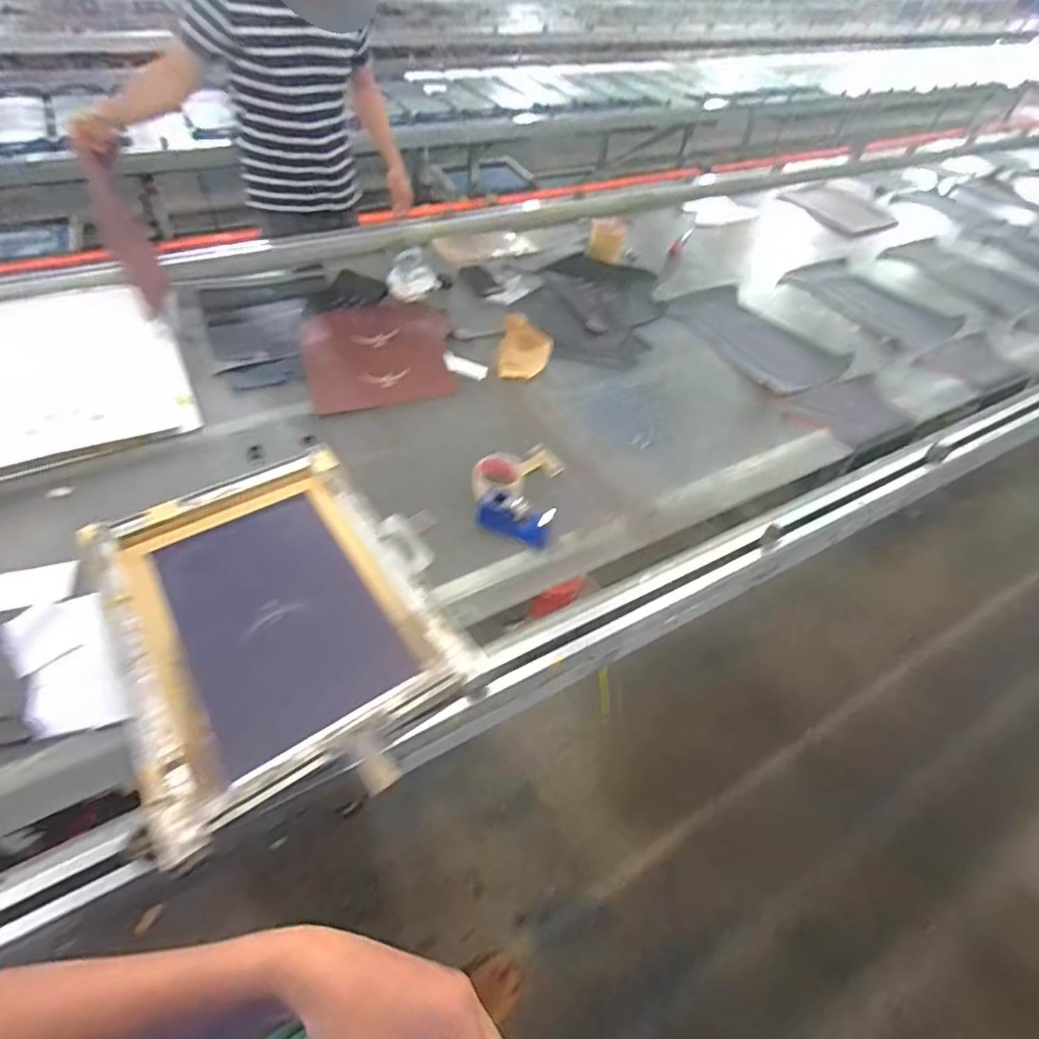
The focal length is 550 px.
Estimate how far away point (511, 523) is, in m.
0.925
